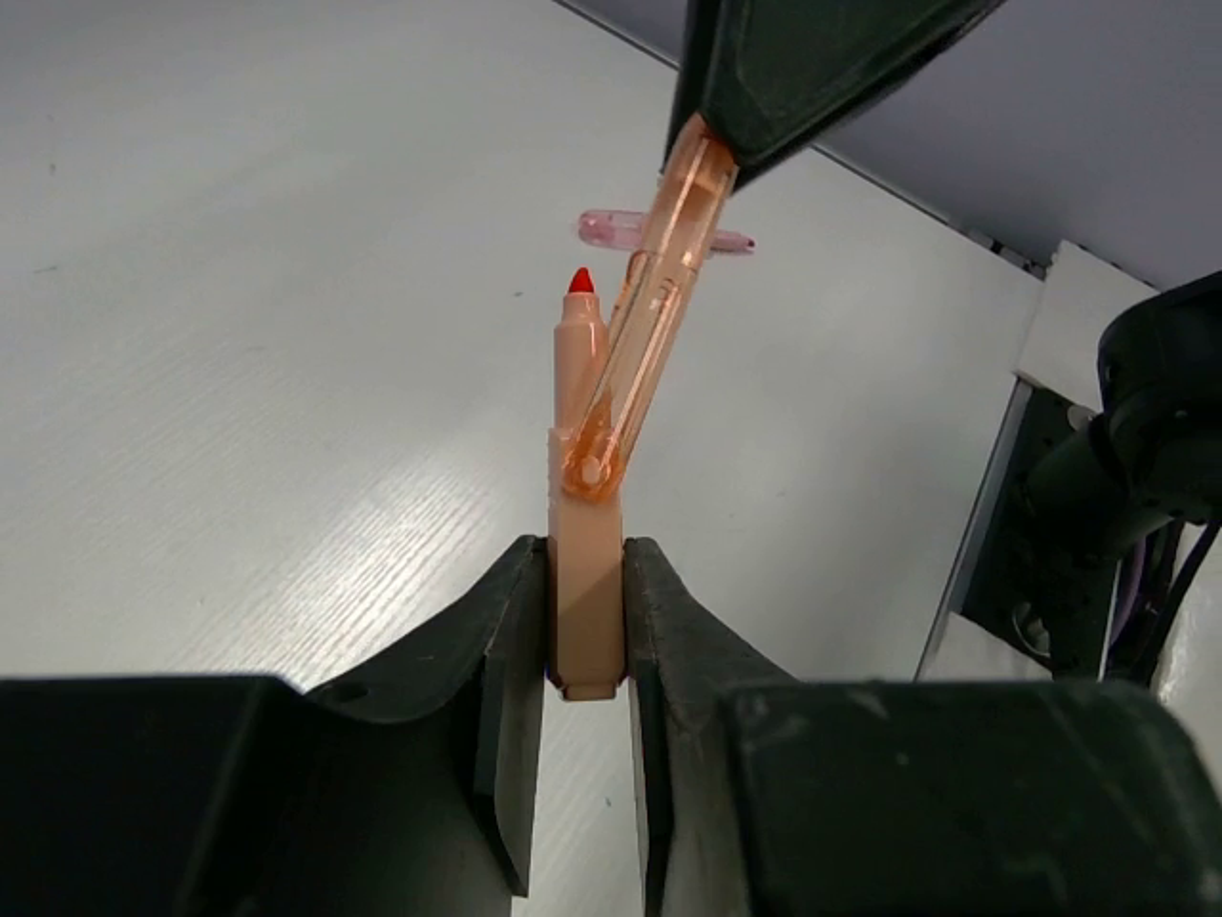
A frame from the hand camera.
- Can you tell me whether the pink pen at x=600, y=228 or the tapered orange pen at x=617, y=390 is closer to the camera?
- the tapered orange pen
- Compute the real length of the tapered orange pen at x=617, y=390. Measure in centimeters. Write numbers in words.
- seven centimetres
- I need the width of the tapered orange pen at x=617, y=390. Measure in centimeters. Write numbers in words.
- one centimetre
